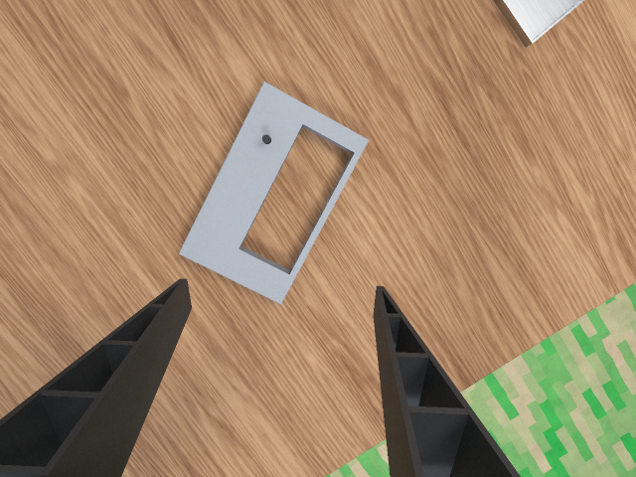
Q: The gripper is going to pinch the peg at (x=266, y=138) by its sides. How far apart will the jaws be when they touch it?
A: 0.6 cm
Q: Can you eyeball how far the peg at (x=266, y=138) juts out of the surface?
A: 1.0 cm
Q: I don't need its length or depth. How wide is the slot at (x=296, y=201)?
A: 4.5 cm
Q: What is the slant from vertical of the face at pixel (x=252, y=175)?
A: 90 degrees
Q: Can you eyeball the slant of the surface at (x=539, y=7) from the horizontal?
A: 0 degrees
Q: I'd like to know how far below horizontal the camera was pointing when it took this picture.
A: 81 degrees
